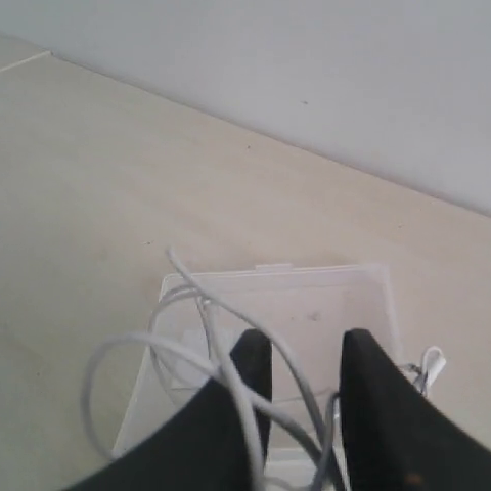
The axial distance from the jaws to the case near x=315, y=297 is 12.0 cm.
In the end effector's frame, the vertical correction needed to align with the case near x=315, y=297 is 4.7 cm down.
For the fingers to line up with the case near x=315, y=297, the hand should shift 0.6 cm right.
